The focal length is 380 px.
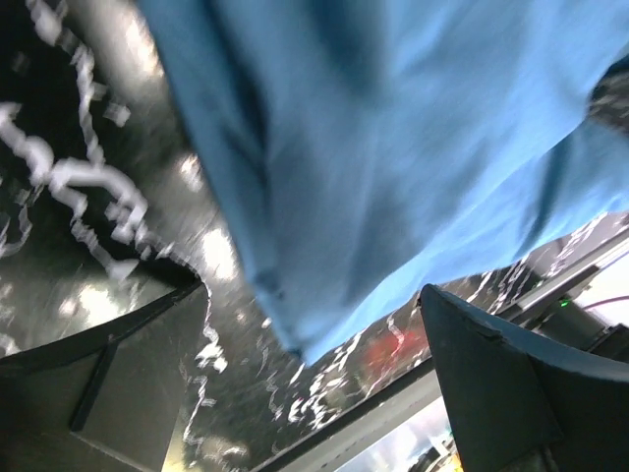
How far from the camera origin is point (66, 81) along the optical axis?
0.087m

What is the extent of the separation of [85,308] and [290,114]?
0.094 meters

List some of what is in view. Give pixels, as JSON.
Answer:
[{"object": "blue shirt", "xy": [393, 129]}]

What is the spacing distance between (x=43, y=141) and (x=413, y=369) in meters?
0.382

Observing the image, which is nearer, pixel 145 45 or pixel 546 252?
pixel 145 45

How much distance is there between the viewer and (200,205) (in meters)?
0.127

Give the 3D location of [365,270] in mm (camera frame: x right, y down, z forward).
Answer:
(17, 11, 136)

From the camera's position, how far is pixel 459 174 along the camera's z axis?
0.125 m

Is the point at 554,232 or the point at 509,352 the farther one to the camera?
the point at 554,232

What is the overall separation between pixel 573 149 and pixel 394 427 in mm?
417

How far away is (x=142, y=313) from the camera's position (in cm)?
10.7

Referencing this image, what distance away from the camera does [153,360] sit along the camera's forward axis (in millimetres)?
106

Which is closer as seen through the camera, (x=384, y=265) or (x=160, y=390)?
(x=160, y=390)

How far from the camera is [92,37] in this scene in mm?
84

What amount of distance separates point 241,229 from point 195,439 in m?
0.162

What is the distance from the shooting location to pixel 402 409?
0.449 m

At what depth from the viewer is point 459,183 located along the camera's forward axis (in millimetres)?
126

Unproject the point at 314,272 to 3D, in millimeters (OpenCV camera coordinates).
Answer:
(-1, 12, 134)
